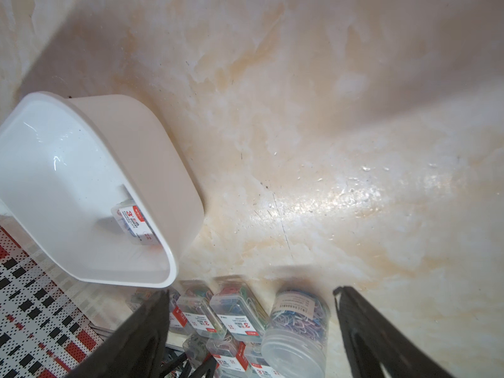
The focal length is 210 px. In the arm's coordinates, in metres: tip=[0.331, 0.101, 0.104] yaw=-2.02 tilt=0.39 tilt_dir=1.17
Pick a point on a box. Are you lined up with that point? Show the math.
Box: at (45, 170)
Spot straight below the gripper: (297, 198)
Error right in the picture ≈ -0.310 m
Error up in the picture ≈ -0.020 m, after correcting for the viewing angle (in raw pixels, the point is above the landing spot)
Picture right, in the arm's axes = (cos(yaw), sin(yaw)) = (cos(-2.02), sin(-2.02)) = (-0.434, -0.901)
Picture up, in the arm's axes = (-sin(yaw), cos(yaw)) = (0.901, -0.434)
Move = error right × picture right + error up × picture up = -0.310 × (-0.434, -0.901) + (-0.020) × (0.901, -0.434) = (0.117, 0.288) m
Target = tip + move = (0.331, 0.101) + (0.117, 0.288) = (0.448, 0.389) m
Length of the move = √(0.117² + 0.288²) = 0.311 m
Lined up (within 0.02 m)? 0.311 ≥ 0.02, so no
